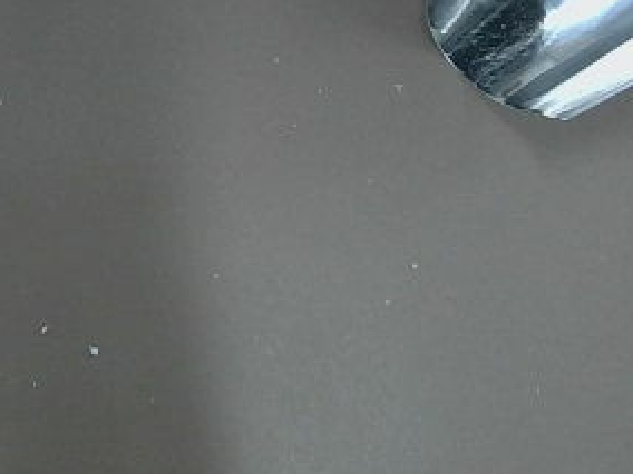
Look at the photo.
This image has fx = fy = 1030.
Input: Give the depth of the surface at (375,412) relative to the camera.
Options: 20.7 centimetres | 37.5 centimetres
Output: 37.5 centimetres
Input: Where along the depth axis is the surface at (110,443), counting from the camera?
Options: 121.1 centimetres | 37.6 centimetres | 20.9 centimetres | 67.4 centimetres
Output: 37.6 centimetres
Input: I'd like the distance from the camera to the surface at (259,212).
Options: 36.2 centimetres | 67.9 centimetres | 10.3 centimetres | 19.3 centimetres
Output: 36.2 centimetres
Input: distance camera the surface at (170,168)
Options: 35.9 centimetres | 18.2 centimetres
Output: 35.9 centimetres
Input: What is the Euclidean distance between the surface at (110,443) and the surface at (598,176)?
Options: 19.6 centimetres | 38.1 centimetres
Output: 19.6 centimetres
